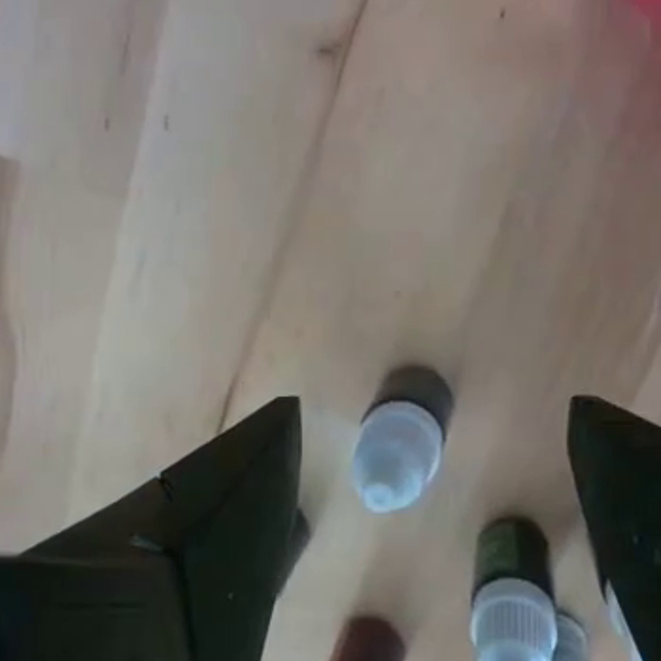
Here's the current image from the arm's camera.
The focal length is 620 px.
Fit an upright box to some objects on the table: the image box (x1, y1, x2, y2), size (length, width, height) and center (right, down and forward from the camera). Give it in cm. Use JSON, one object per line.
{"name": "small dropper bottle", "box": [351, 366, 453, 514], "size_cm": [1.7, 1.5, 4.2], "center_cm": [1.6, 2.1, 13.1]}

